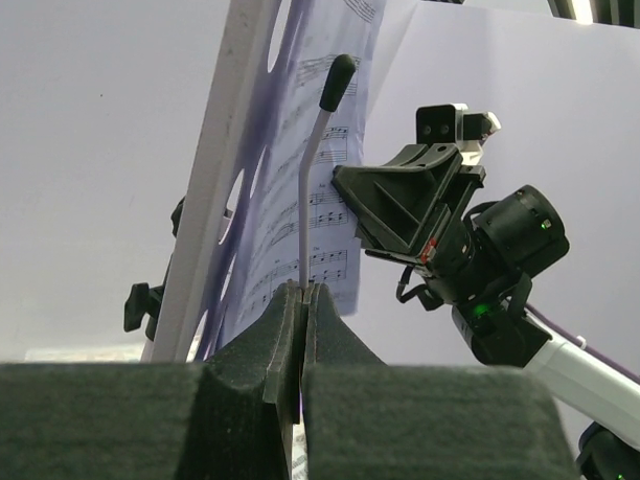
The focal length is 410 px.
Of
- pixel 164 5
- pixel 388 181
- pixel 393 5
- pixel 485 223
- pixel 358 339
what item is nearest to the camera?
pixel 358 339

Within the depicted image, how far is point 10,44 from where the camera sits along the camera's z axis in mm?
521

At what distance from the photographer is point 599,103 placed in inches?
28.44

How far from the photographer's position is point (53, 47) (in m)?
0.55

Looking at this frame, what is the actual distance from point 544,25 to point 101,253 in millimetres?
944

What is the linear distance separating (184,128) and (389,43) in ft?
1.76

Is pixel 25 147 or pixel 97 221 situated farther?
pixel 97 221

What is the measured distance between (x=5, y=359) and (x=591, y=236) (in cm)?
106.2

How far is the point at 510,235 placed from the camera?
1.164 ft

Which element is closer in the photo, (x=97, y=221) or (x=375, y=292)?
(x=97, y=221)

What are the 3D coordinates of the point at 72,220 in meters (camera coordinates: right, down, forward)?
(-0.411, -0.033, 0.680)

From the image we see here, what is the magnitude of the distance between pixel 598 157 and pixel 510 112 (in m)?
0.19

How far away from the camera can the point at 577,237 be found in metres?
0.74

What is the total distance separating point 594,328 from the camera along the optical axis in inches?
28.41

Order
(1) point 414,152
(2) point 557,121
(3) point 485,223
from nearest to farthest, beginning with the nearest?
(1) point 414,152
(3) point 485,223
(2) point 557,121

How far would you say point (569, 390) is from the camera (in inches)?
15.23

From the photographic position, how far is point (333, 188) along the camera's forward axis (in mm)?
264

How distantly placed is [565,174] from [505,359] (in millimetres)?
536

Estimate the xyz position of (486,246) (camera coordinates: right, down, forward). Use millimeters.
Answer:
(149, 6, 363)

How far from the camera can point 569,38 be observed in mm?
759

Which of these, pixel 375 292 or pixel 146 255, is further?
pixel 375 292

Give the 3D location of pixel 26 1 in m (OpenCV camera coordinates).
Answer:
(-0.366, -0.297, 0.511)

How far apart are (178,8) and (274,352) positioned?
0.70m
